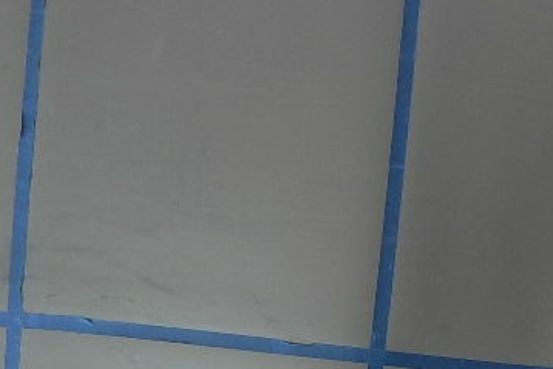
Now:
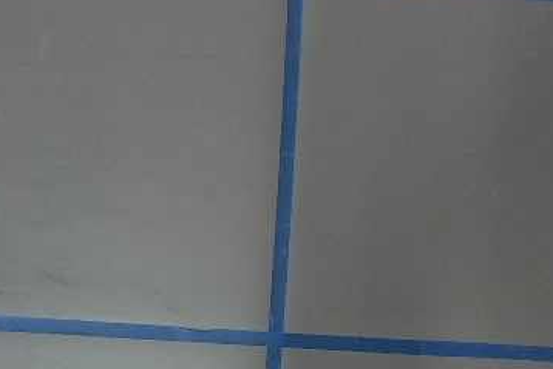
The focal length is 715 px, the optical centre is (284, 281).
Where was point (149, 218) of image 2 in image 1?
[253, 228]
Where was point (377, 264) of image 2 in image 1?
[488, 284]
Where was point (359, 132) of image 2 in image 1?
[474, 144]
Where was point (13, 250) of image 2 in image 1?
[118, 256]
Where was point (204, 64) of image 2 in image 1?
[315, 72]
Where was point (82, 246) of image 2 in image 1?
[186, 254]
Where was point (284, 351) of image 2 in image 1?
out of view
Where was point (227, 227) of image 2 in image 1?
[332, 240]
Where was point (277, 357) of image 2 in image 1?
out of view
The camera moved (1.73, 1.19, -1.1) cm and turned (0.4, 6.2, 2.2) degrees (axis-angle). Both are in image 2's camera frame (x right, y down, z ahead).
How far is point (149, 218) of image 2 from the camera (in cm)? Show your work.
Same point in image 1: (253, 228)
Lens distortion: small
Corrected for the turn = (253, 228) rotated by (-0.4, -6.2, -2.2) degrees = (173, 235)
Disparity in x = 173 - 149 = 24 px
Pixels from centre = 173 - 284 = -111 px
Depth = (focal length * move right - pixels from centre * move ahead) / disparity = (715 * 1.73 - (-111) * (-1.1)) / 24 = (1236.95 - 122.1) / 24 = 1114.85 / 24 = 46.5 cm
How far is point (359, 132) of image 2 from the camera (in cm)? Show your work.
Same point in image 1: (474, 144)
Lens distortion: small
Corrected for the turn = (474, 144) rotated by (-0.4, -6.2, -2.2) degrees = (388, 147)
Disparity in x = 388 - 359 = 29 px
Pixels from centre = 388 - 284 = 104 px
Depth = (focal length * move right - pixels from centre * move ahead) / disparity = (715 * 1.73 - 104 * (-1.1)) / 29 = (1236.95 - (-114.4)) / 29 = 1351.35 / 29 = 46.6 cm
